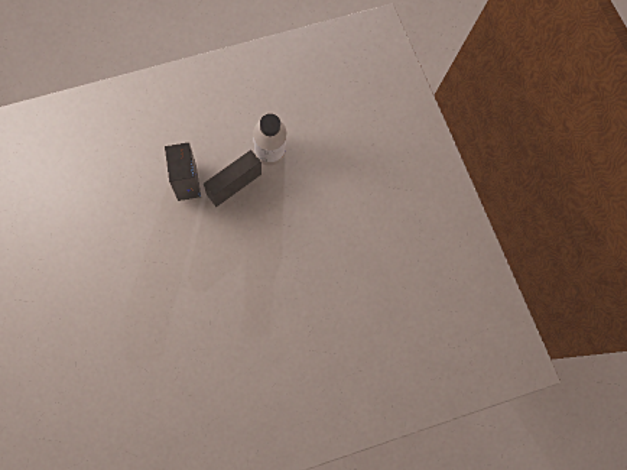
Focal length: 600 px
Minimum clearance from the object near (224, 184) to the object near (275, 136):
1 centimeter
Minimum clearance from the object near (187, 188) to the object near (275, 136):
9 centimeters
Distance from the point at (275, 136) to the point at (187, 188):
15 centimeters
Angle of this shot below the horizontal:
75°
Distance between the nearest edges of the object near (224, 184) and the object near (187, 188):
1 centimeter
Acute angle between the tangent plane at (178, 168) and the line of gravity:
90°
